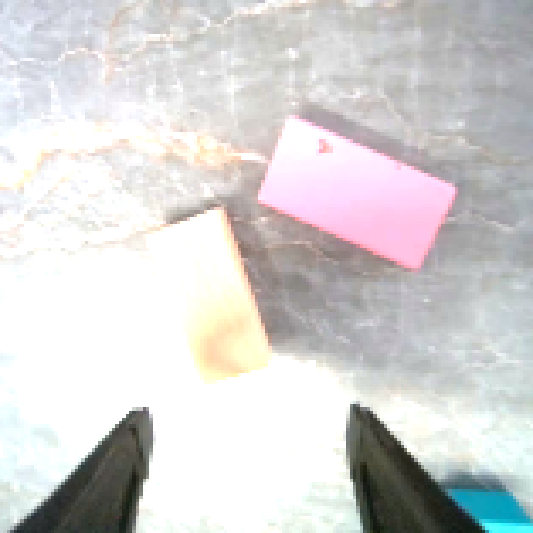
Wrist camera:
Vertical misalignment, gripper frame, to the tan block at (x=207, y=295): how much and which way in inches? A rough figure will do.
up: 1
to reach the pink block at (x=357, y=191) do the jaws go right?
yes
